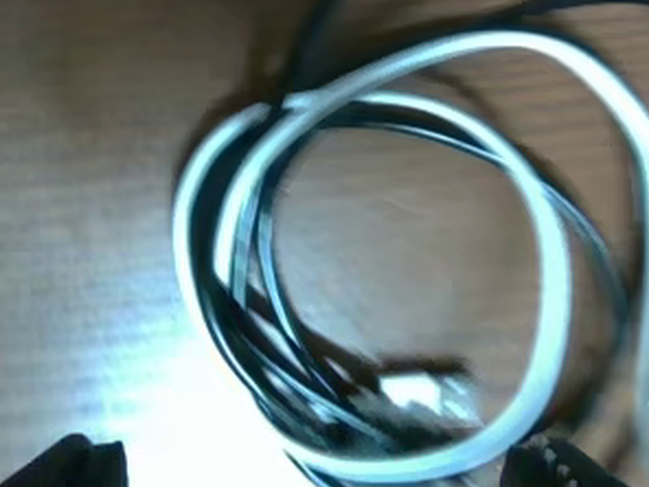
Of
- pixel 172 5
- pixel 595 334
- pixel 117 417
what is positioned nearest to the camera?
pixel 172 5

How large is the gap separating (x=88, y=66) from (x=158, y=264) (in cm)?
4.7

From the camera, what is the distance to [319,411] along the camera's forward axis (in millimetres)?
181

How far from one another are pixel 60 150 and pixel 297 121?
5.3 cm

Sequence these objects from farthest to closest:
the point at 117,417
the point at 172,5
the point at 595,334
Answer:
the point at 595,334 > the point at 117,417 > the point at 172,5

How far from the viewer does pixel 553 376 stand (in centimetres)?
19.4

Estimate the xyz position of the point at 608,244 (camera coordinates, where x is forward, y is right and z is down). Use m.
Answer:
(0.188, 0.075, 0.000)

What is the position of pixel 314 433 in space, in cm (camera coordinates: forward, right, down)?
(18.2, -0.3, 4.8)

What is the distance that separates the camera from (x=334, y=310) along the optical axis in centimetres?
17.7

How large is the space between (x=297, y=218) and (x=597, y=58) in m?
0.084

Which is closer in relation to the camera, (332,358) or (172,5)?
(172,5)

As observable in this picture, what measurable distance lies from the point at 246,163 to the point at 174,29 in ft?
0.109

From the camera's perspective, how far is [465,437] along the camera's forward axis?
19.4 centimetres

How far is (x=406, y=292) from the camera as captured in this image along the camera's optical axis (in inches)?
7.07

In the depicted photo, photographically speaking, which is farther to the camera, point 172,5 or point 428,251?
point 428,251

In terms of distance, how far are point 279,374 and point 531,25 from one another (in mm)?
104

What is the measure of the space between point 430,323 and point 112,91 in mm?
95

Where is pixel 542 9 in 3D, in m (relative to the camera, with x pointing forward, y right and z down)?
(0.169, 0.052, -0.056)

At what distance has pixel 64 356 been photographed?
166 millimetres

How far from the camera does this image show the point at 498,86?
17.1 cm

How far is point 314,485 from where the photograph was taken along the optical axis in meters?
0.188

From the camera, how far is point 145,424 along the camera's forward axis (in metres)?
0.174

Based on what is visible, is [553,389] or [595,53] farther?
[553,389]
